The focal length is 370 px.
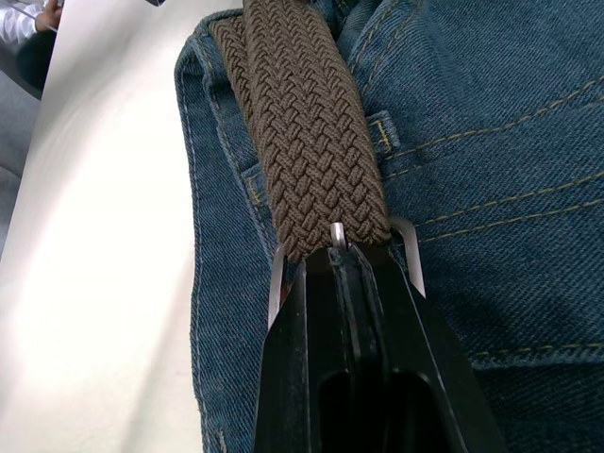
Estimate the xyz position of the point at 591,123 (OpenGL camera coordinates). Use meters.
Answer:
(0.071, 0.024, -0.089)

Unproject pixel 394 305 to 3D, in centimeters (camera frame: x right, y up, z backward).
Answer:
(1.6, -1.4, -6.4)

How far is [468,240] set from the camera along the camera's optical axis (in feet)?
0.298

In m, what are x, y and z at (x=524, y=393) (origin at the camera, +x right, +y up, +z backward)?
(0.047, -0.036, -0.076)

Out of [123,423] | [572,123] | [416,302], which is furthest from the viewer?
[123,423]

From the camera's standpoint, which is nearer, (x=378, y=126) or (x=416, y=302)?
(x=416, y=302)

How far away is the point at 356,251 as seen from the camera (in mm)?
80

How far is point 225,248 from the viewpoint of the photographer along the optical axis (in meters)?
0.128

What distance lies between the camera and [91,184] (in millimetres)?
254

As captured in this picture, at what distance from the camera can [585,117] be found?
3.55 inches

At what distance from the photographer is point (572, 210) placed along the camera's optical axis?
82mm

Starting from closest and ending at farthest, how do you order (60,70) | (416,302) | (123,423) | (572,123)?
(416,302), (572,123), (123,423), (60,70)

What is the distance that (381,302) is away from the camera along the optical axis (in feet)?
0.213

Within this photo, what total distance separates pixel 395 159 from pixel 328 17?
0.228 ft

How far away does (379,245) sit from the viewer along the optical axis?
0.091 meters

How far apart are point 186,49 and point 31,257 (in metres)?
0.196

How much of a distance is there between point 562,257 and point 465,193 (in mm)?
26

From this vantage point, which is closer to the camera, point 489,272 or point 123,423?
point 489,272

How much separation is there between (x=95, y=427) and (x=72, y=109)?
0.260 metres

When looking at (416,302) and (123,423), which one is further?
(123,423)

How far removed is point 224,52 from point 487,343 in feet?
0.392

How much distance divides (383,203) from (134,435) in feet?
0.479

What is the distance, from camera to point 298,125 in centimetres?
10.0
